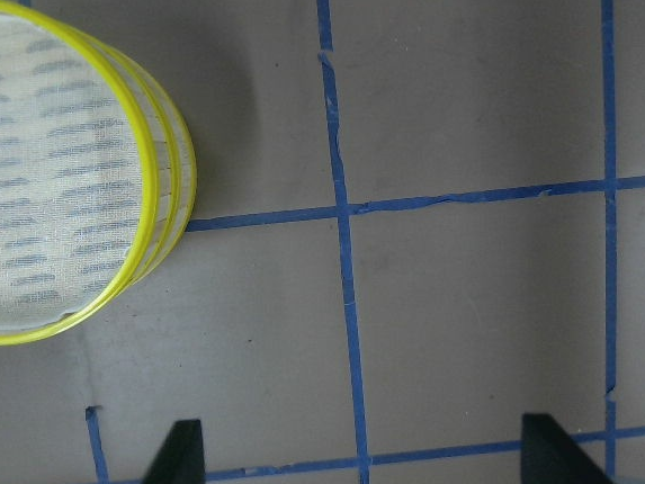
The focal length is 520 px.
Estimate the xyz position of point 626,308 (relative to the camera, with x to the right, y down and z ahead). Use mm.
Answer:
(280, 62, 478)

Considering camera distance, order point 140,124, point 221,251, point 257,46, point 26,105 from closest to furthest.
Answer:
point 140,124 < point 26,105 < point 257,46 < point 221,251

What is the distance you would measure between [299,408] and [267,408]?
3.0 centimetres

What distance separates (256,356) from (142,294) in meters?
0.116

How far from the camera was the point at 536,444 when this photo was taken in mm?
136

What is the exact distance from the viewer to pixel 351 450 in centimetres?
49.5

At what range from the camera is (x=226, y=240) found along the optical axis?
0.458 m

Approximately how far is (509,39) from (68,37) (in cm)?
33.7

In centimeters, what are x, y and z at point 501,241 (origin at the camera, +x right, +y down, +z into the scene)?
(16.0, -0.1, 46.4)

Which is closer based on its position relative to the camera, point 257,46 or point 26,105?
point 26,105

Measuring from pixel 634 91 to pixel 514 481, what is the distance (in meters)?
0.376

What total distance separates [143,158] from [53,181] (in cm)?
8.5

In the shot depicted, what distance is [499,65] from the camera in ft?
1.439

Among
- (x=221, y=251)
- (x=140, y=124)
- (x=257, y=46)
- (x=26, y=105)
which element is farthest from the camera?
(x=221, y=251)

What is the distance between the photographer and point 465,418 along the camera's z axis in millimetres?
492

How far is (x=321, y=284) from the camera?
467mm

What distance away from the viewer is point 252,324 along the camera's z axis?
1.547 feet

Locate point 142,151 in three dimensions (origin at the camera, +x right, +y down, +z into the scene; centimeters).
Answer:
(-11.2, -5.6, 32.3)

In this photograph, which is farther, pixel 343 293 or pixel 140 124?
pixel 343 293

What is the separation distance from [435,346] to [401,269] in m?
0.079

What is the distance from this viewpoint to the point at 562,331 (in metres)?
0.480

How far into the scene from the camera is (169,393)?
481mm

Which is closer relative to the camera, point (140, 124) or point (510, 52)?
point (140, 124)
